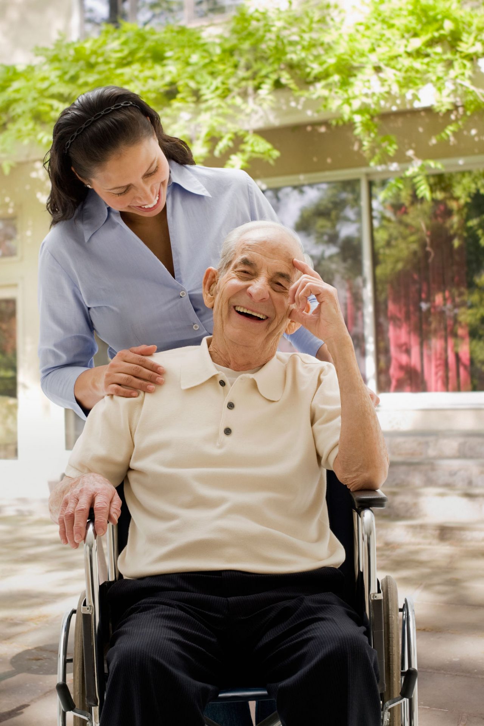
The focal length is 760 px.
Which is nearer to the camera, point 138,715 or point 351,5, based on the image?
point 138,715

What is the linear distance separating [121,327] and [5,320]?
5542 millimetres

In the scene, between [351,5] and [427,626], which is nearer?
[427,626]

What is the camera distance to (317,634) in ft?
4.63

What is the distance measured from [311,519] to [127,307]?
783 mm

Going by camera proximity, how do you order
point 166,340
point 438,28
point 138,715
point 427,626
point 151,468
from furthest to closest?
1. point 438,28
2. point 427,626
3. point 166,340
4. point 151,468
5. point 138,715

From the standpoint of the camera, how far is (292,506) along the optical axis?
1.70 metres

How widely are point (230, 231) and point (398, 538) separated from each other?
3256mm

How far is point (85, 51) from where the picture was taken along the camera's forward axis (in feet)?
21.1

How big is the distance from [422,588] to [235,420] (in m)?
2.31

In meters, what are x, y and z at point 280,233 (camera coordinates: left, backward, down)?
(-0.09, -1.87, -0.32)

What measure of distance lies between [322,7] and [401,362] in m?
2.94

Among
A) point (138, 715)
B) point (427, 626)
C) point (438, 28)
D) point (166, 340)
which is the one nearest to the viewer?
point (138, 715)

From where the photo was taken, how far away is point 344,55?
5887 millimetres

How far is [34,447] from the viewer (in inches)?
277

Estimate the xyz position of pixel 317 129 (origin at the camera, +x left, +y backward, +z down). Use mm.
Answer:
(-641, -6418, -1984)

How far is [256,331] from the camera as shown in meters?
1.84

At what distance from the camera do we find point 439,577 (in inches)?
152

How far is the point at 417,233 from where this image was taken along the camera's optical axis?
20.7 feet

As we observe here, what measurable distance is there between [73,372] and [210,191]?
644 millimetres

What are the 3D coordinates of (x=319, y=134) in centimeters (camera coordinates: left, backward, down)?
(-66, -640, -194)

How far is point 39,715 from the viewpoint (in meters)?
2.44
